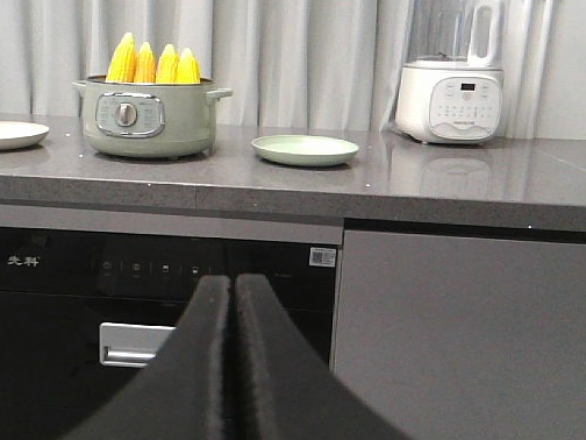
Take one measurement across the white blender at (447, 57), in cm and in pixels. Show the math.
True size ≈ 21.4 cm
Edges: (406, 54), (500, 61)
Apparent size = √((500 − 406)² + (61 − 54)²) = 94 px
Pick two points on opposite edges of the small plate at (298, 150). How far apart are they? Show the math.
True size ≈ 17.8 cm
Edges: (256, 150), (357, 150)
Apparent size = 357 − 256 = 101 px
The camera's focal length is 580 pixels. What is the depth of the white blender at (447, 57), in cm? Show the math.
Distance from the camera = focal length × true size / apparent size = 580 × 21.4 / 94 = 132.0 cm
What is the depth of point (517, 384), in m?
0.921
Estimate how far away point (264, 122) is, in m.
1.493
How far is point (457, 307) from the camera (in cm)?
89.6
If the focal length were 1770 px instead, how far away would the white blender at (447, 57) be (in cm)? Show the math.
Distance from the camera = focal length × true size / apparent size = 1770 × 21.4 / 94 = 403.0 cm
